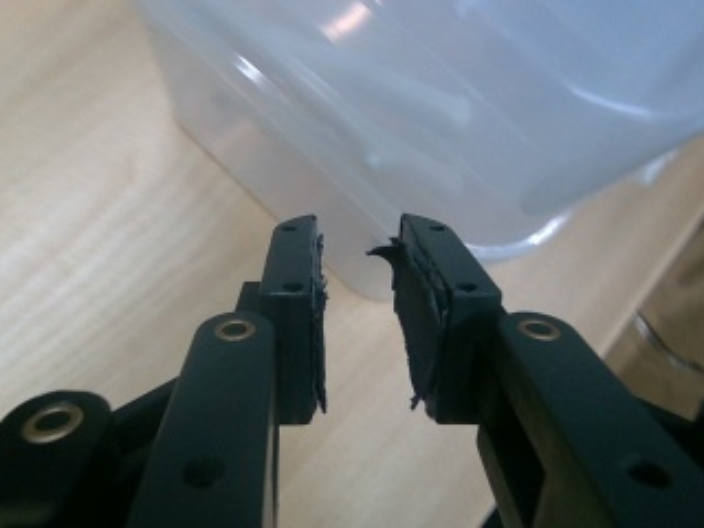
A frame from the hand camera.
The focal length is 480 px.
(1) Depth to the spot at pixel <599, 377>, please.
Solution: 6.7cm
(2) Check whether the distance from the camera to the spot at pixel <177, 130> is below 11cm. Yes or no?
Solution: no
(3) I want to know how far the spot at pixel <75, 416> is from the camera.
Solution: 6.0cm
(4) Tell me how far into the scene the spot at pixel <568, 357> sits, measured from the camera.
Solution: 7.1cm
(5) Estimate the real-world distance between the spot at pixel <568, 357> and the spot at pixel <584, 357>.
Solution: 0.2cm
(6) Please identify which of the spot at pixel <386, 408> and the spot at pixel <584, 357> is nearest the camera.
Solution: the spot at pixel <584, 357>
